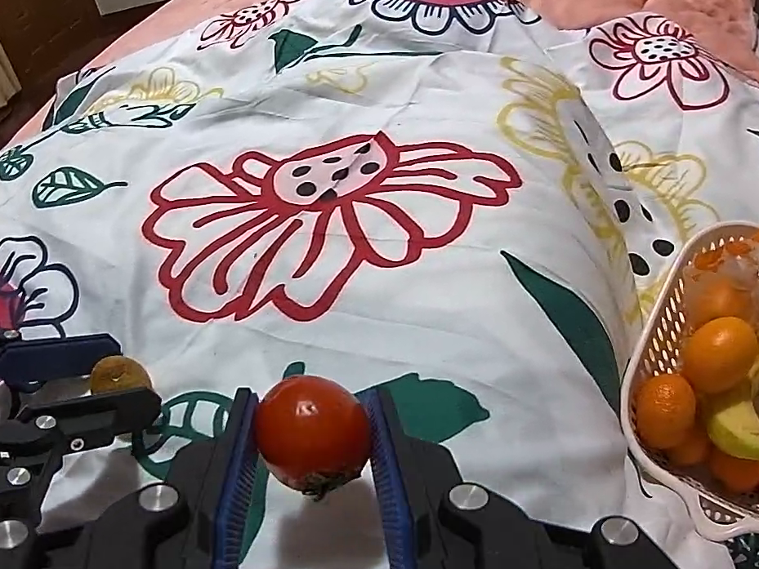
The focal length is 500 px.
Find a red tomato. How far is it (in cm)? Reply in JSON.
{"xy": [310, 429], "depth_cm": 10.7}
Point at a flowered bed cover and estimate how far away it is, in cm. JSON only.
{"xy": [446, 197], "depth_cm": 24.5}
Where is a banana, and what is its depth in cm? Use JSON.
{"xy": [732, 422], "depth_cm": 18.0}
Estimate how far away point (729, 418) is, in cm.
18.3
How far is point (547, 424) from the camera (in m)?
0.144
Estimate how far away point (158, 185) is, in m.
0.304
